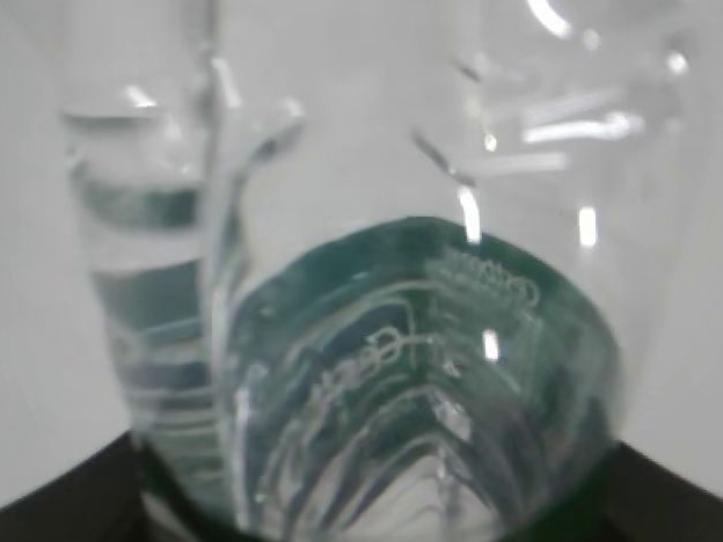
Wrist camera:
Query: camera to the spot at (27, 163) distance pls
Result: 281 millimeters
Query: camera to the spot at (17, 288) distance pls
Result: 287 millimeters
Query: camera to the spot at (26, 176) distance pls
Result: 282 millimeters
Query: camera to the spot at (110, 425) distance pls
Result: 357 millimeters
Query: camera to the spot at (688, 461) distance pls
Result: 333 millimeters
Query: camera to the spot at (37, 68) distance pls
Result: 278 millimeters
